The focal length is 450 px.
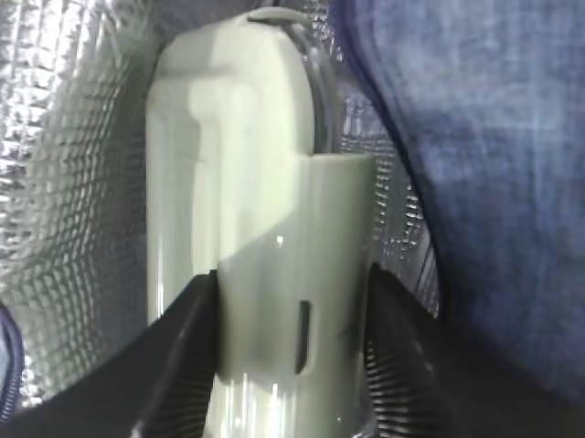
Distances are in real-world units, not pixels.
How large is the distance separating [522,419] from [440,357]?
19 mm

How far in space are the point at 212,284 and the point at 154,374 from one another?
35 mm

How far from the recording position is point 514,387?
6.7cm

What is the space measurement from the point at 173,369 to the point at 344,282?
44mm

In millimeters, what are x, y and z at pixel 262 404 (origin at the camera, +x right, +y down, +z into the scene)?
(-7, 48, 106)

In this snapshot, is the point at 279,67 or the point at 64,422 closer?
the point at 64,422

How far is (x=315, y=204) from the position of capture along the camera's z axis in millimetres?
97

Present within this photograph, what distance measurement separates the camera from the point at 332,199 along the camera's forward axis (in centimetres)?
9.8

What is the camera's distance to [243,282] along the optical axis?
103 millimetres

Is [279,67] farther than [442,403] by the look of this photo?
Yes

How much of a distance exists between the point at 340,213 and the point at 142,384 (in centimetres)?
5.2

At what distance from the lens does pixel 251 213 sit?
10.0 centimetres

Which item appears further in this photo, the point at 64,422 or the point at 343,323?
the point at 343,323

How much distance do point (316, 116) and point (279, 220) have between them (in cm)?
2.4

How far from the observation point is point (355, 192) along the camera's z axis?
3.96 inches

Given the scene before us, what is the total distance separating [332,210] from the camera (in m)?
0.098

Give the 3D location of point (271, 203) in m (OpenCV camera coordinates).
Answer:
(-0.005, 0.000, 0.098)

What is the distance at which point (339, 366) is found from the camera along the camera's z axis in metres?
0.106

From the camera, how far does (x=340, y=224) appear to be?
0.327ft

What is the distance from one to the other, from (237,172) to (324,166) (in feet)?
0.066

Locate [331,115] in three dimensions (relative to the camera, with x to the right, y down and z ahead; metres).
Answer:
(0.009, -0.020, 0.104)
